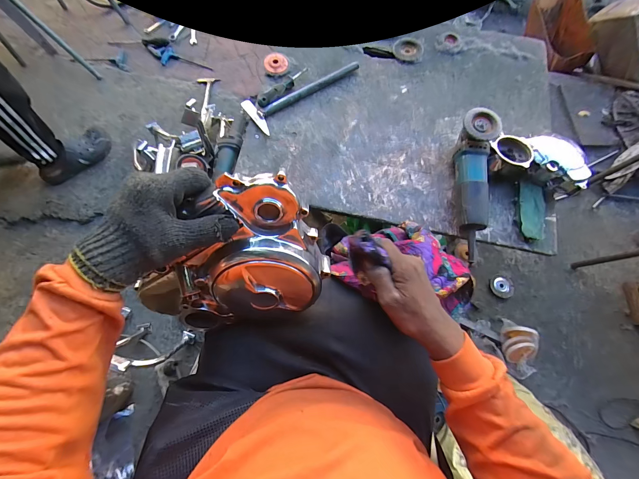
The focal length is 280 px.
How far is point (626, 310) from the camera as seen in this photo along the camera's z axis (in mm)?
1085

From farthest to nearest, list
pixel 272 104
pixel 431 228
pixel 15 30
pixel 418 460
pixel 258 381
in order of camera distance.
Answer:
pixel 15 30
pixel 272 104
pixel 431 228
pixel 258 381
pixel 418 460

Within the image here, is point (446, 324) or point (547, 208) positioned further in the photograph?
point (547, 208)

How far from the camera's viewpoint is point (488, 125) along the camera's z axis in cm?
63.0

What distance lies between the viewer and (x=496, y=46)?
34.24 inches

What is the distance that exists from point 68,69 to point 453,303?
6.026 ft

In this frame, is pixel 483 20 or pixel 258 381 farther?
pixel 483 20

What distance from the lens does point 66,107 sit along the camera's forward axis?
3.973ft

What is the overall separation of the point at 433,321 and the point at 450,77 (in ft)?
2.594

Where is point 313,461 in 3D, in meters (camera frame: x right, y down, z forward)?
(-0.006, 0.214, 0.267)

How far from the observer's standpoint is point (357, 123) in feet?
2.399

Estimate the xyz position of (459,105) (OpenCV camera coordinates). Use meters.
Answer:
(0.390, -0.375, 0.775)

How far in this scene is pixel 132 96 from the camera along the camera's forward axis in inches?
47.66

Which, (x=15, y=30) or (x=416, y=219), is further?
(x=15, y=30)

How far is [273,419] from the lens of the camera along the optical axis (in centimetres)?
30.8

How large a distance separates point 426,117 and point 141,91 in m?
1.219

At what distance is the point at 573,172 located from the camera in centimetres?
65.3

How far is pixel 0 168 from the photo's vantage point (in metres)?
0.992

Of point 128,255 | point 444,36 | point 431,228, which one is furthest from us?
point 444,36

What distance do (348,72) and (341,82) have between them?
3.3 centimetres

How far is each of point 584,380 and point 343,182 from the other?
1.133m

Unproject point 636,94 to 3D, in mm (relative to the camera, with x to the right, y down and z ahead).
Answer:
(1584, -724, 1387)

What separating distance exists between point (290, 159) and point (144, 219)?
45.8cm
